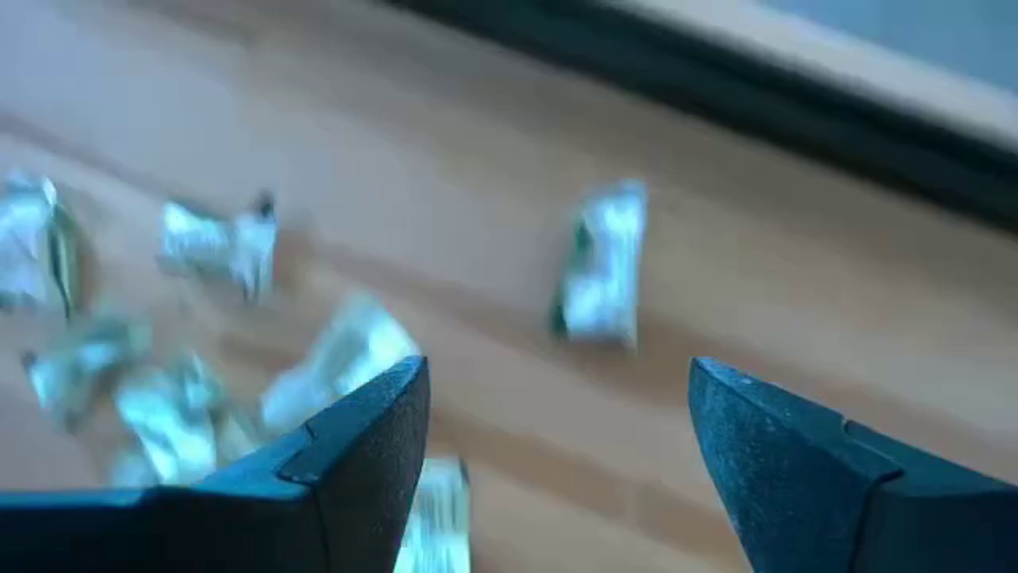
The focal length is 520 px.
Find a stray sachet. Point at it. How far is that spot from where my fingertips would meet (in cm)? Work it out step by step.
Where the fingertips would meet: at (566, 377), depth ~ 10.9 cm
Stray sachet: at (595, 303), depth ~ 17.2 cm
Forward = object depth - fingertip depth = 17.2 - 10.9 = 6.3 cm
Right of the fingertips ~ 1.6 cm
Down from the fingertips ~ -1.4 cm
Distance = sqrt(forward**2 + right**2 + down**2) = sqrt(6.3**2 + 1.6**2 + (-1.4)**2) = 6.6 cm
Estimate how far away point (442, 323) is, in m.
0.183
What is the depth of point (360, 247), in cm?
18.5
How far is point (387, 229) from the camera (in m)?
0.184
